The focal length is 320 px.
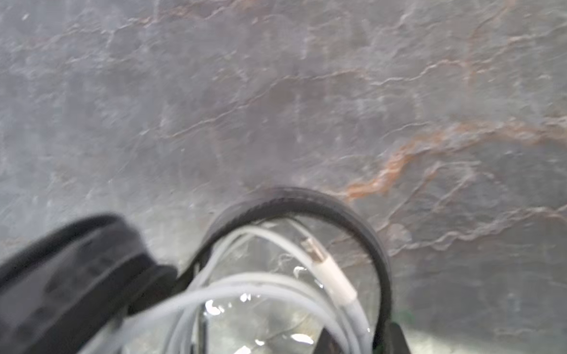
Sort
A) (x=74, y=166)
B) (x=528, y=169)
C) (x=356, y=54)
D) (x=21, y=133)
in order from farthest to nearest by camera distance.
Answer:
(x=21, y=133) > (x=74, y=166) > (x=356, y=54) > (x=528, y=169)

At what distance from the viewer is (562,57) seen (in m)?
0.105

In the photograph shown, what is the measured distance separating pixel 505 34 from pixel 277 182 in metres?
0.118

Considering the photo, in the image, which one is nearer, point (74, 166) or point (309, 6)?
point (309, 6)

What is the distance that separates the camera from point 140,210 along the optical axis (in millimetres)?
198

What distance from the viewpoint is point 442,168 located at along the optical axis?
0.125 m

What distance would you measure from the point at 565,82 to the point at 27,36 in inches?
12.22

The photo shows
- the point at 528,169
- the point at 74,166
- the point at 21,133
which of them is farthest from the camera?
the point at 21,133

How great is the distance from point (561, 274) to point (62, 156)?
0.267m

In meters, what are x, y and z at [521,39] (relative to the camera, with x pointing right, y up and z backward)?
(0.097, 0.053, -0.112)

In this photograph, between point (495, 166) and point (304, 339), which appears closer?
point (495, 166)

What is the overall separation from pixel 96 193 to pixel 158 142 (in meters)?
0.050

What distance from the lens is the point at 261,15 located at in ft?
0.554

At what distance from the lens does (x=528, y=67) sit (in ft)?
0.362

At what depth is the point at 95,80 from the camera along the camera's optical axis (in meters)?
0.219

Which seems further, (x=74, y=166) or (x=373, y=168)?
(x=74, y=166)

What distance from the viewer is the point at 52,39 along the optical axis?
237 mm

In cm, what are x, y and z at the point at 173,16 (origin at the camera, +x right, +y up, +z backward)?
(-5.9, 8.4, -19.5)

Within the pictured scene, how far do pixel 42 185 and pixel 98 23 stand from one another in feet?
0.320

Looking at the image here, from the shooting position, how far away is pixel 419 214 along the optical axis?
129 mm

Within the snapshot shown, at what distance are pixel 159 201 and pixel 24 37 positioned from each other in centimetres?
15.0

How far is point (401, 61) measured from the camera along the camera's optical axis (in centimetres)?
13.5

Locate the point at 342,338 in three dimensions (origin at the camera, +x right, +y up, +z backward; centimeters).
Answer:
(1.5, -3.7, -7.9)
